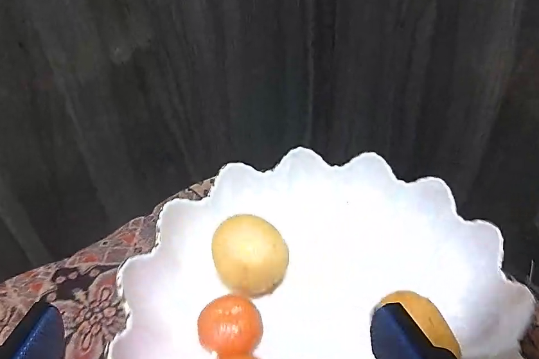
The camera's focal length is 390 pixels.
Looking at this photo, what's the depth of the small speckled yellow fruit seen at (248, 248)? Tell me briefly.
11.0 in, roughly.

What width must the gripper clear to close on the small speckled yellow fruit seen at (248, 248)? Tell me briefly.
My estimate is 2.1 in.

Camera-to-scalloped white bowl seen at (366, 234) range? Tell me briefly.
Somewhere near 12.4 in.

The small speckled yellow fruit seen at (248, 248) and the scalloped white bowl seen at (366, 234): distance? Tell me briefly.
Somewhere around 4.3 in.

